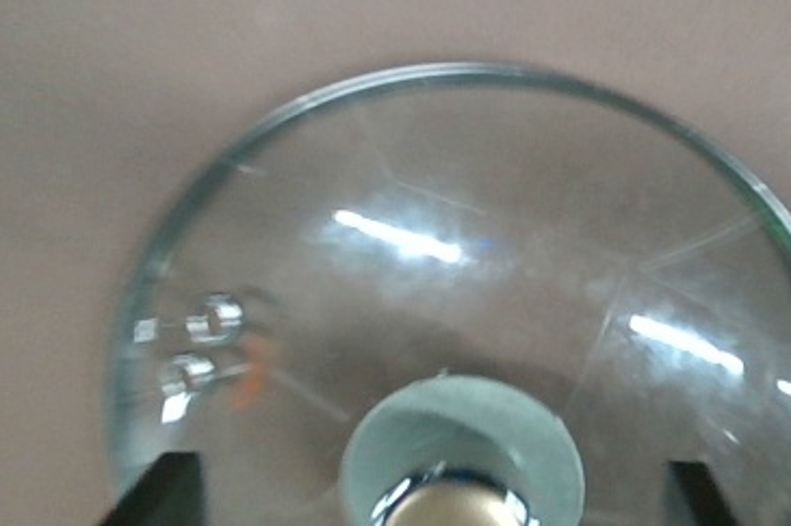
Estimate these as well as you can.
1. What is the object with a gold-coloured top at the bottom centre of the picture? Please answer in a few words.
The knob of a glass lid.
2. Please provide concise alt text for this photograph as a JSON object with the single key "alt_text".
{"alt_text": "A round glass lid with bright light reflections, resting on a brownish surface."}
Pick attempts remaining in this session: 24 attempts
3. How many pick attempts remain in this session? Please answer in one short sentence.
There are 24 attempts remaining in this session.
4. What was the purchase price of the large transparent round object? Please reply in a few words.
Cannot be determined from the photo.
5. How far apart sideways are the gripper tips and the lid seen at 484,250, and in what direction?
0.9 centimeters right
